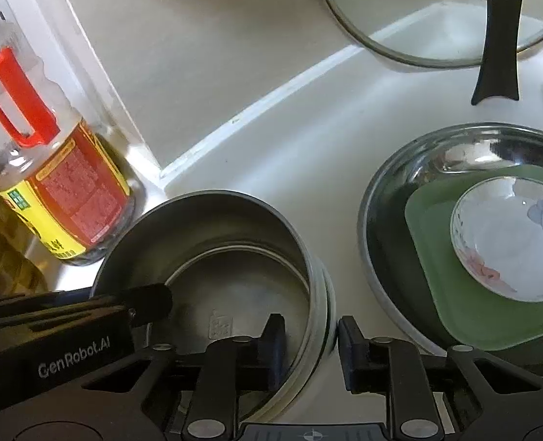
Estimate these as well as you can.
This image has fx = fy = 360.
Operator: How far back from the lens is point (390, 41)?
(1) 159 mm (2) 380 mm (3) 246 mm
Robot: (2)
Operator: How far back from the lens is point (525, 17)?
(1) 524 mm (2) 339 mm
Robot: (2)
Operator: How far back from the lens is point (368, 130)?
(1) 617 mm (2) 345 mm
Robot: (2)
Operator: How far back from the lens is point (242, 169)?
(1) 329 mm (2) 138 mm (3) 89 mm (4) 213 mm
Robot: (1)
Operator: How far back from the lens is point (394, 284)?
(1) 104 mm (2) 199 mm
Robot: (2)
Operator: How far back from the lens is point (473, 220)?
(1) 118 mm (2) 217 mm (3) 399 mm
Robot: (2)
